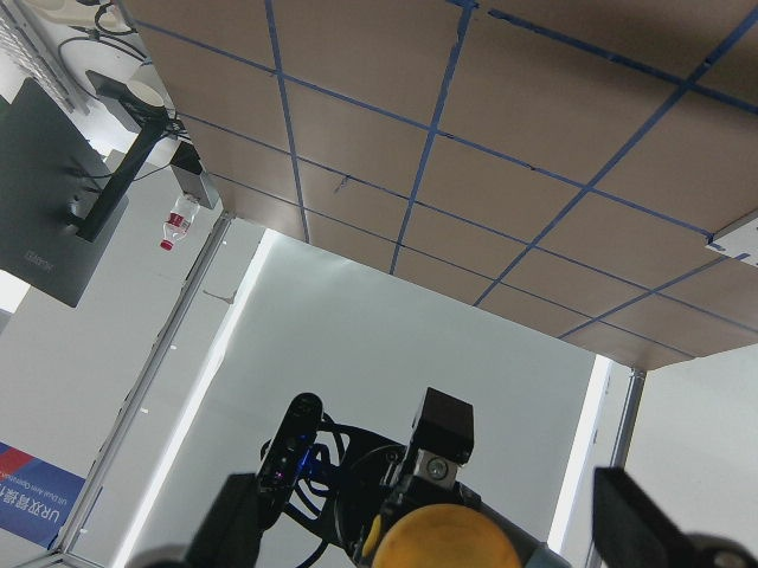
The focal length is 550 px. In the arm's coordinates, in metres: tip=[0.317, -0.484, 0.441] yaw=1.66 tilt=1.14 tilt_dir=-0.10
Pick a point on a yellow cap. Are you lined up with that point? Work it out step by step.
Yellow cap: at (438, 535)
Going straight down, the gripper lands at: (422, 483)
Gap right in the picture: about 0.009 m
Gap up in the picture: about -0.002 m
Picture right, in the arm's axes = (cos(yaw), sin(yaw)) = (cos(1.66), sin(1.66)) = (-0.089, 0.996)
Picture up, in the arm's axes = (-sin(yaw), cos(yaw)) = (-0.996, -0.089)
Move = gap right * picture right + gap up * picture up = 0.009 * (-0.089, 0.996) + (-0.002) * (-0.996, -0.089) = (0.001, 0.009) m
New position = tip + move = (0.317, -0.484) + (0.001, 0.009) = (0.318, -0.475) m
Distance to move = sqrt(0.001^2 + 0.009^2) = 0.009 m
Lined up (within 0.02 m)? 0.009 < 0.02, so yes
